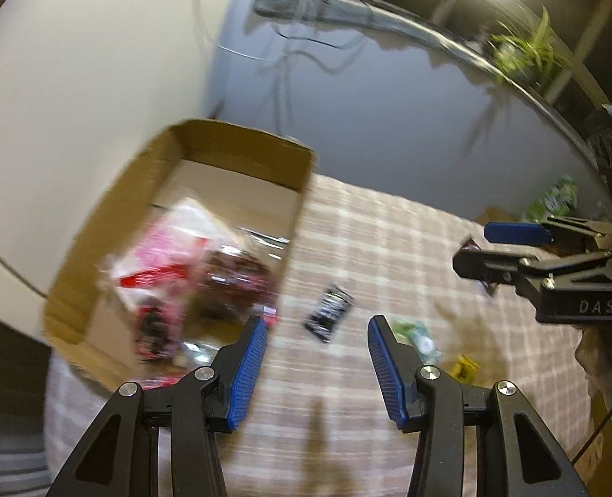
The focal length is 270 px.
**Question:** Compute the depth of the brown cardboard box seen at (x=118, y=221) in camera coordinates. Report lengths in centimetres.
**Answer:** The camera is 20.5cm from the brown cardboard box seen at (x=118, y=221).

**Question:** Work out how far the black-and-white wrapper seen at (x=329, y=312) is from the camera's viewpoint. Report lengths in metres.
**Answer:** Maybe 0.232m.

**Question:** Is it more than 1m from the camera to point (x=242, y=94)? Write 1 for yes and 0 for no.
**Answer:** 0

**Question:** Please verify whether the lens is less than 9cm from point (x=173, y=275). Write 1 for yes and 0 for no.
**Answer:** 0

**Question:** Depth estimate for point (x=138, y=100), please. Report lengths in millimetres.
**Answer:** It's roughly 256mm from the lens.

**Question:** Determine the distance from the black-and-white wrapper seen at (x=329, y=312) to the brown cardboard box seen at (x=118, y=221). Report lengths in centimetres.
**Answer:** ~21.4cm

